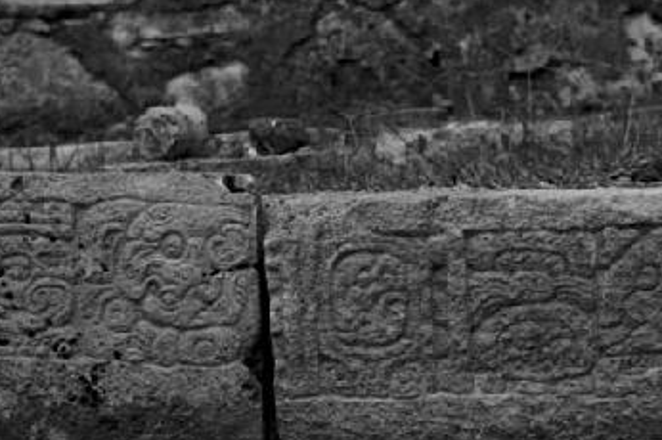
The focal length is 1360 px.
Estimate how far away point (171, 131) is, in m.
3.926
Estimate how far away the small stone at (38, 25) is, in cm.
446.1
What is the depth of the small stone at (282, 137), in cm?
401.6
